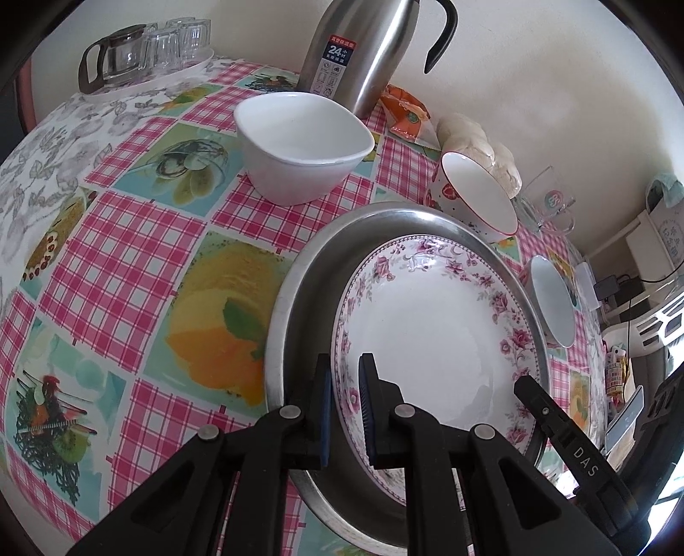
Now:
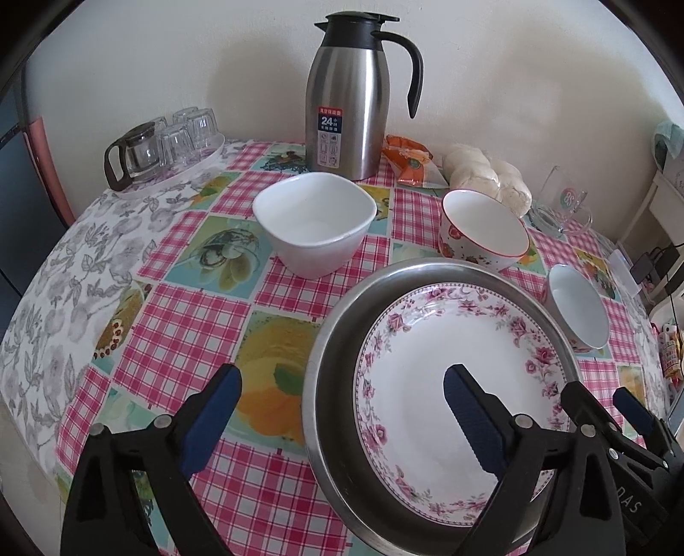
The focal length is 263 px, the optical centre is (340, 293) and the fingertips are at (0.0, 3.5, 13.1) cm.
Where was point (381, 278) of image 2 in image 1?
[370, 215]
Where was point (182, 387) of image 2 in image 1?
[113, 318]
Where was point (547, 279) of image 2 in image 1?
[526, 266]
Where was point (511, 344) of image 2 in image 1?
[489, 319]
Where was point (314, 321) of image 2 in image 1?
[278, 253]
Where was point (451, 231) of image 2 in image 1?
[446, 189]
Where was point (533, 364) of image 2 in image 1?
[508, 345]
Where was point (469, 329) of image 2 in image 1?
[451, 292]
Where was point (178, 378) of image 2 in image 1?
[109, 307]
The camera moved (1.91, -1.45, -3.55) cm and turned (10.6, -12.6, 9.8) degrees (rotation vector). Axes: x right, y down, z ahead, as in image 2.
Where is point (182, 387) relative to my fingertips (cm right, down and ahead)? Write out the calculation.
Match in image 1: (113, 318)
Lens distortion: too large to triangulate
Depth: about 18.8 cm
Right of the camera: about -13.7 cm
Down from the camera: about 8.1 cm
Offset = (right, down, depth) - fingertips = (-13.7, 8.1, 18.8) - (0.0, 3.5, 13.1) = (-13.7, 4.6, 5.7) cm
Is that point where the fingertips would close? no
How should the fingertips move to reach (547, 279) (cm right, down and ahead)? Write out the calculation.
Match in image 1: (526, 266)
Lens distortion: too large to triangulate
Depth: about 22.0 cm
Right of the camera: about 22.4 cm
Down from the camera: about -1.6 cm
Offset = (right, down, depth) - fingertips = (22.4, -1.6, 22.0) - (0.0, 3.5, 13.1) = (22.4, -5.1, 8.9) cm
Is that point where the fingertips would close? no
